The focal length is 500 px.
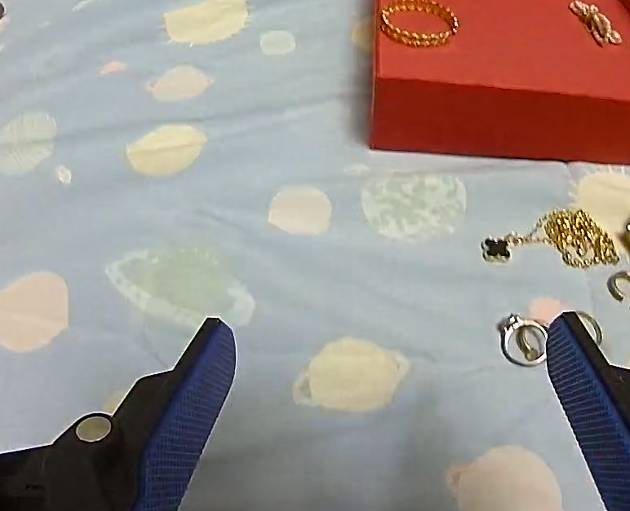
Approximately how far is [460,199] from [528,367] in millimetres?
91

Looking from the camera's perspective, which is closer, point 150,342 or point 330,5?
point 150,342

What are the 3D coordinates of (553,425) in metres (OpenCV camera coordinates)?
(0.093, 0.072, 0.181)

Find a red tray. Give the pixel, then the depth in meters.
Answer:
(552, 127), 0.236 meters

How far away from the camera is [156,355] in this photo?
0.20 meters

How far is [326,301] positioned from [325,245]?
28 mm

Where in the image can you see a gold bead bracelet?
[421,24]

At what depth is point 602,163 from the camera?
254 millimetres

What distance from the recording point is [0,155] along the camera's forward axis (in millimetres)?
266

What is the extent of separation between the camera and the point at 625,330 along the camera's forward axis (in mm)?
202

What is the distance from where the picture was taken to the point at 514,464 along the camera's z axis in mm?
174

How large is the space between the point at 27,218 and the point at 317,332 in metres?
0.17

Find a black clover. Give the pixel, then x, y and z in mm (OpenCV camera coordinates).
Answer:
[562, 237], at (123, -7, 232)

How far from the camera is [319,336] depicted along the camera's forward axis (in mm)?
208

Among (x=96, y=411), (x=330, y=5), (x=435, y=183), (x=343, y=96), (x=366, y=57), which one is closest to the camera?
(x=96, y=411)

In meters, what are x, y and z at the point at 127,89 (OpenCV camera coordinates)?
(-0.123, -0.102, 0.297)

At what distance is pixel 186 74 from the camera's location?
30.3cm

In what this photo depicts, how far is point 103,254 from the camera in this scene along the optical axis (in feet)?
0.75

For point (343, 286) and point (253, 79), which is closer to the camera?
point (343, 286)

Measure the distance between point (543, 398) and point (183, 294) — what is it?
159 mm

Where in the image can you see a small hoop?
(624,287)
